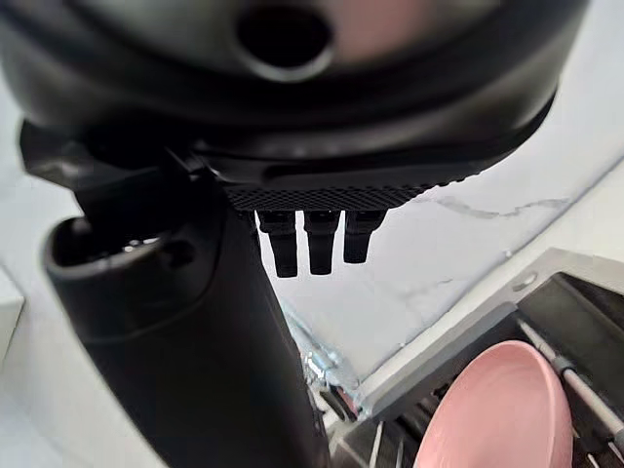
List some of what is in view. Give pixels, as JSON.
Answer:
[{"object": "pink plate", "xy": [497, 410]}]

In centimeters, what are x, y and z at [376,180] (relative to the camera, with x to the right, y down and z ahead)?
(1.6, -1.6, 7.4)

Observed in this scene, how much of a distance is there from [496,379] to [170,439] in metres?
0.288

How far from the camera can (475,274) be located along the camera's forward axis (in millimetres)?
481

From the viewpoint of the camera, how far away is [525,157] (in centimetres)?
43.1

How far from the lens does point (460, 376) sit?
30.4 cm

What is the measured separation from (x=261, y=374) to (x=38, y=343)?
3.248 feet

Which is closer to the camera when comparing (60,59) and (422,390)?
(60,59)

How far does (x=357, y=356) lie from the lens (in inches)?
22.55

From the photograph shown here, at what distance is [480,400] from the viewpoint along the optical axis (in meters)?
0.275

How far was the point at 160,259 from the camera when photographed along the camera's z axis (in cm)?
5.6

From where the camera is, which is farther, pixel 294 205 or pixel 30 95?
pixel 294 205

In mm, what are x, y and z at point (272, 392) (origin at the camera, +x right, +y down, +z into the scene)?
(-10, 37, 74)

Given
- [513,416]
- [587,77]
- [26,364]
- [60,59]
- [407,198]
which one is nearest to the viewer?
[60,59]

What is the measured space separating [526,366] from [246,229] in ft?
0.870

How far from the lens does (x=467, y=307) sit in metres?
0.479

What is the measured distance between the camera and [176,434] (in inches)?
2.59

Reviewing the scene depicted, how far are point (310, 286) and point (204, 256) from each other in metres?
0.533
